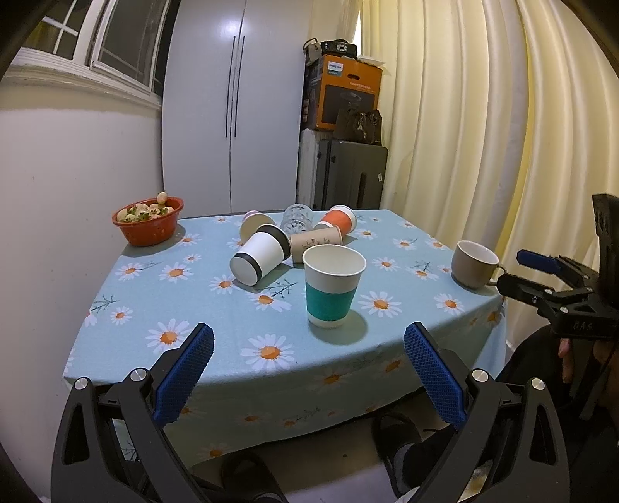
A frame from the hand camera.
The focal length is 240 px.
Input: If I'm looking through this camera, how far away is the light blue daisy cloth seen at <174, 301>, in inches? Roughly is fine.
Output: roughly 12 in
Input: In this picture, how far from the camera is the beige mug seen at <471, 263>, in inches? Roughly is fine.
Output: roughly 15 in
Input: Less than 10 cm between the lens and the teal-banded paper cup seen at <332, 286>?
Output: no
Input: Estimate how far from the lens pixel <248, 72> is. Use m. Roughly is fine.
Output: roughly 1.24 m
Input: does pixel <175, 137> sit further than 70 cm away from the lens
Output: yes
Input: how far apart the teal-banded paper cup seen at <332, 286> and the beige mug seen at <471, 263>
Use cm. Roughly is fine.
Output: roughly 30 cm
